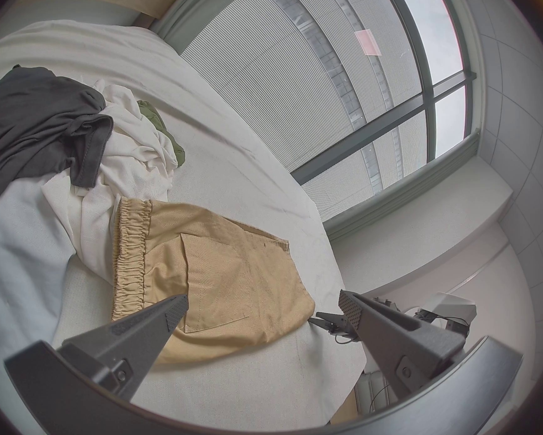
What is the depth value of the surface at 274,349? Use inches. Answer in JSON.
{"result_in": 10.7}
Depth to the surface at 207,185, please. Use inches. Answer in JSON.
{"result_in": 13.5}
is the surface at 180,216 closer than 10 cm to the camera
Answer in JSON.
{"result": false}
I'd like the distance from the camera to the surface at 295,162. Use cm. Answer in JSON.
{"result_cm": 141.2}
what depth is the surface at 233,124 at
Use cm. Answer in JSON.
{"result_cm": 71.3}
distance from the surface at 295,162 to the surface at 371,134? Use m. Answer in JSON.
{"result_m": 0.721}
